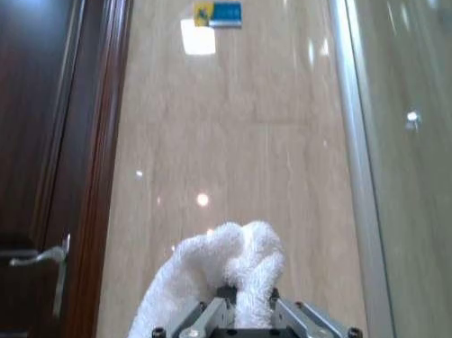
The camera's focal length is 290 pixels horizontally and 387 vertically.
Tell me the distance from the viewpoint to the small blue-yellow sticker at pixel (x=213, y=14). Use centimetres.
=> About 73 cm from the camera.
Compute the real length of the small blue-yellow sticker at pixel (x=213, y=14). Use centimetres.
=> I'd guess 12 cm.
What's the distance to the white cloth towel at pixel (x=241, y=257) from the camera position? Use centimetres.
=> Somewhere near 20 cm.
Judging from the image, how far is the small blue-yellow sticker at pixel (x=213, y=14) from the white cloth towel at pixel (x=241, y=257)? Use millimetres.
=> Straight line: 661 mm.
